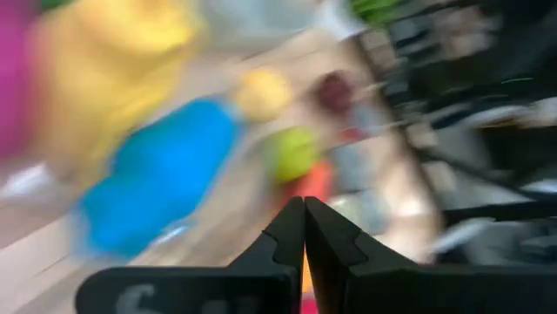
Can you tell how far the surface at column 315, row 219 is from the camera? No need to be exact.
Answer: Roughly 8 centimetres
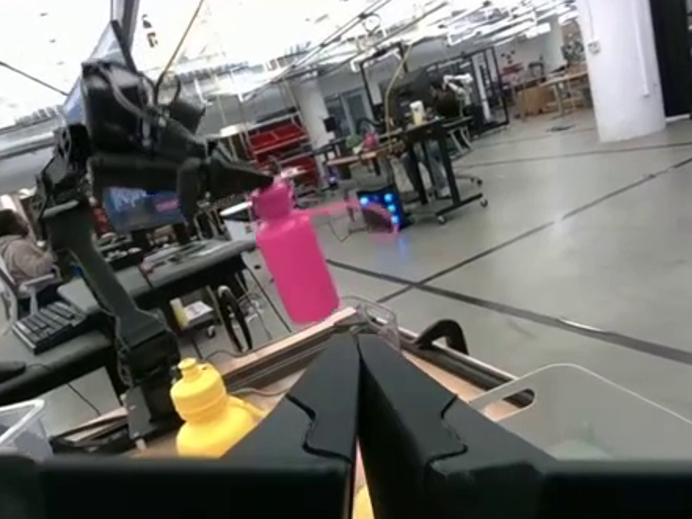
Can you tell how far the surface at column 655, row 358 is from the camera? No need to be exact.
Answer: Roughly 214 centimetres
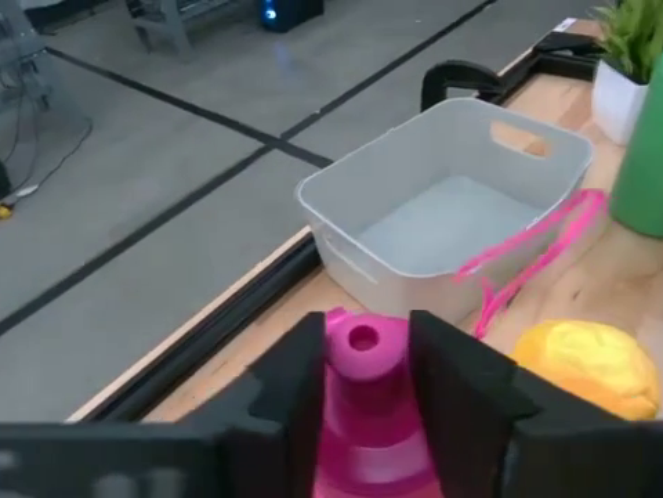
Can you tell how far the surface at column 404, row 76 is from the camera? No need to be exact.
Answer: Roughly 259 centimetres
